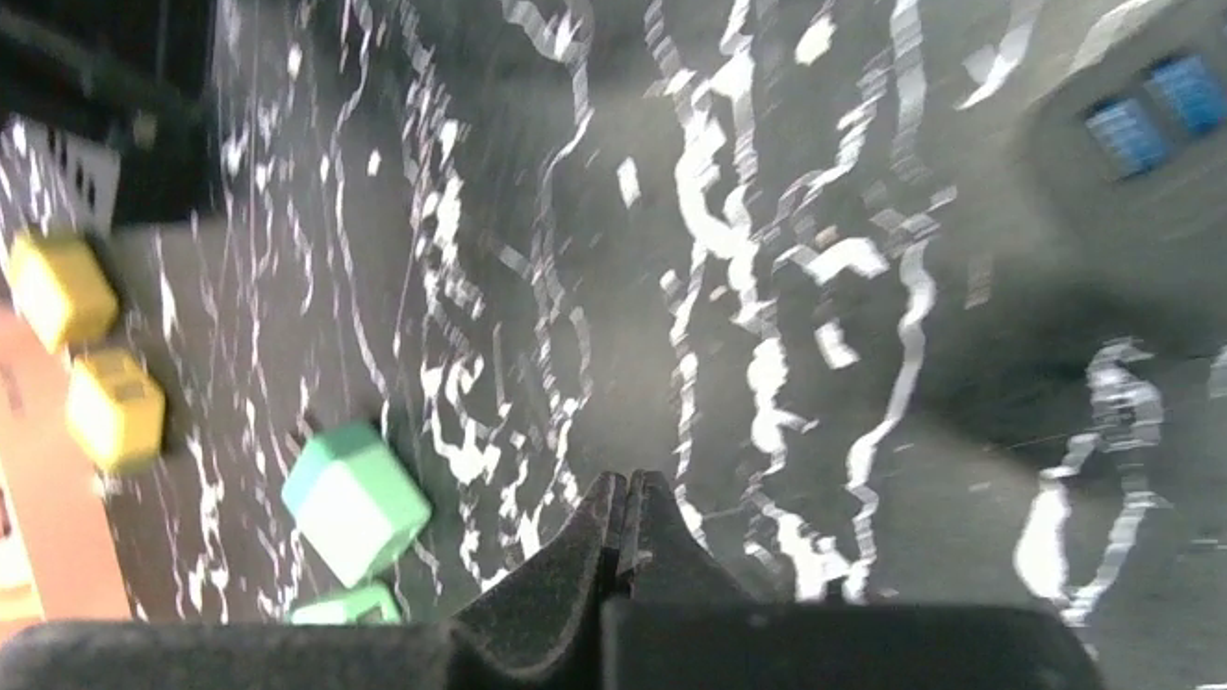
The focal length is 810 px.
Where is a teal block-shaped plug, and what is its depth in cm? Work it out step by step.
Position in the image: (360, 509)
Edge pixels: (306, 537), (400, 461)
Size in the image = sqrt((400 - 306)**2 + (537 - 461)**2) = 121 px
True size ~ 4.5 cm
Distance = focal length * true size / size in the image = 810 * 4.5 / 121 = 30.1 cm
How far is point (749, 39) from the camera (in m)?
0.183
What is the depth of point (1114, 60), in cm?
12.1
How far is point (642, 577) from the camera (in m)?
0.091
